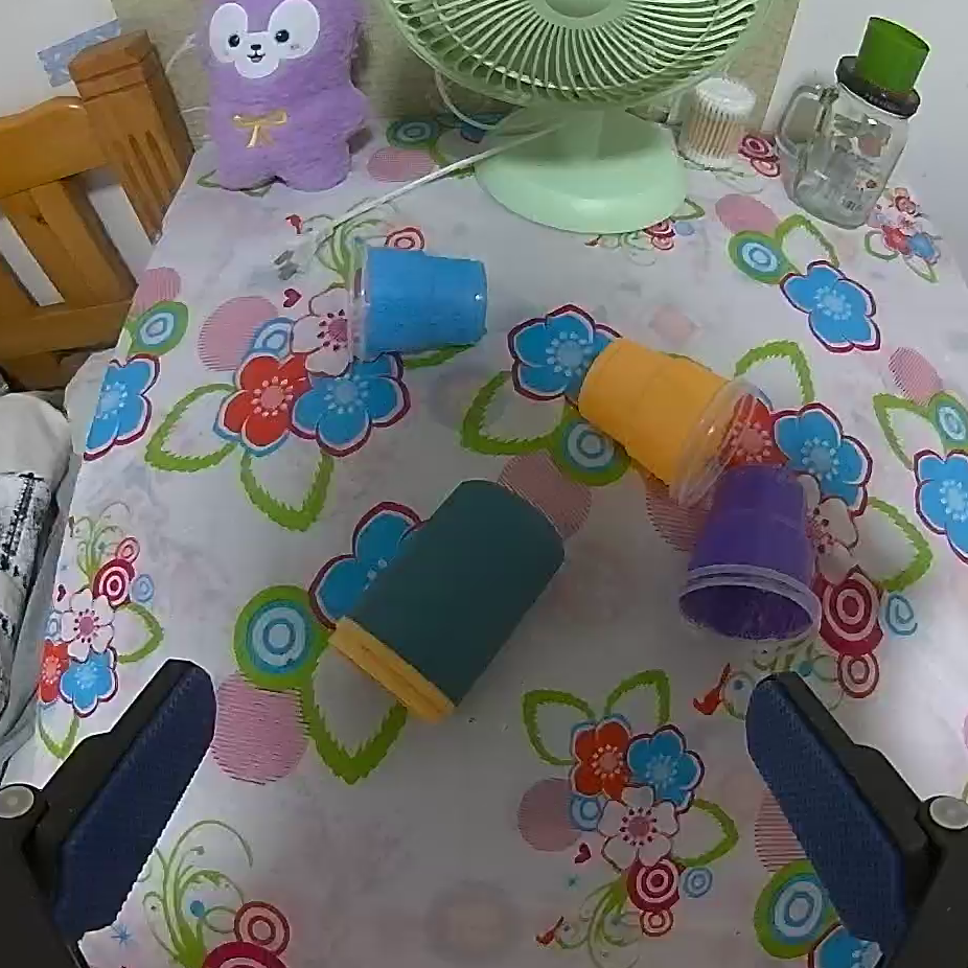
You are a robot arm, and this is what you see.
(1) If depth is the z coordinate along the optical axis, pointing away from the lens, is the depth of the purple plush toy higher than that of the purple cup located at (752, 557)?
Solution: yes
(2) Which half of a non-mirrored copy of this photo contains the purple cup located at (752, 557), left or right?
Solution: right
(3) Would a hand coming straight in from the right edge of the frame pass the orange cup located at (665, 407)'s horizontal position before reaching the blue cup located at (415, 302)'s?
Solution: yes
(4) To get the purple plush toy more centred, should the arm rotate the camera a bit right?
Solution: no
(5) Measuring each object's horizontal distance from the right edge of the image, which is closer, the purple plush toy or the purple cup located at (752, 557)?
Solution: the purple cup
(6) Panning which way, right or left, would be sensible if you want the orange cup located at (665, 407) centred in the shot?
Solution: right
